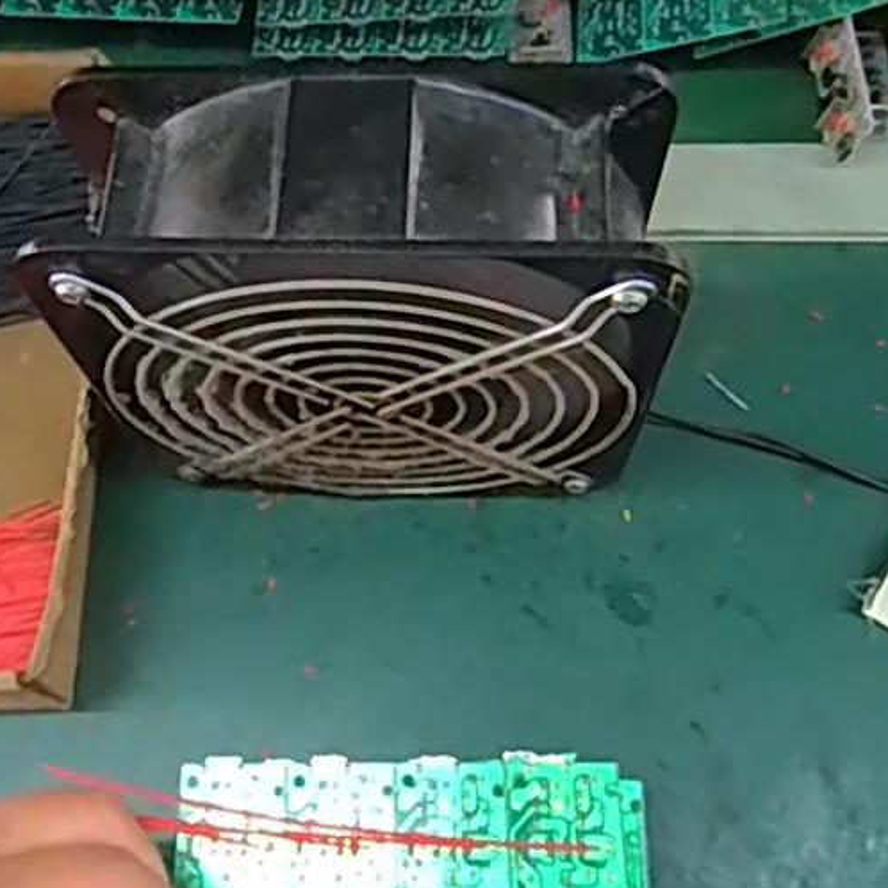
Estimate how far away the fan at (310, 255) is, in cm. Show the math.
Endpoints: (15, 280), (689, 280)
Real size ~ 18.9 cm
Apparent size = 689 - 15 = 674 px
Focal length ~ 1090 px
Depth = focal length * real size / apparent size = 1090 * 18.9 / 674 = 30.6 cm
